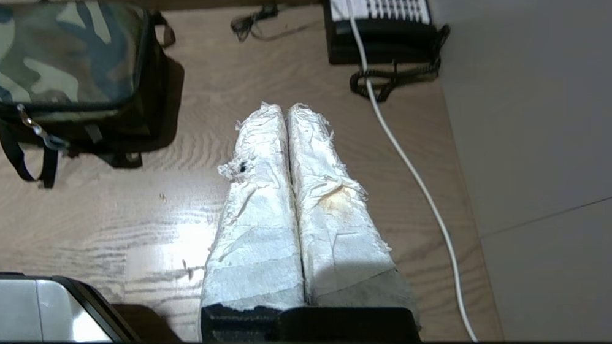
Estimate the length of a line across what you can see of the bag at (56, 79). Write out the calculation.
Real size ≈ 29.7 cm
Edge pixels: (56, 2), (56, 167)
Size in the image = 167 - 2 = 165 px
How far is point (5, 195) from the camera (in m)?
0.726
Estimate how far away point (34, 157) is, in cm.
75.4
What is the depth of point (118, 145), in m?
0.732
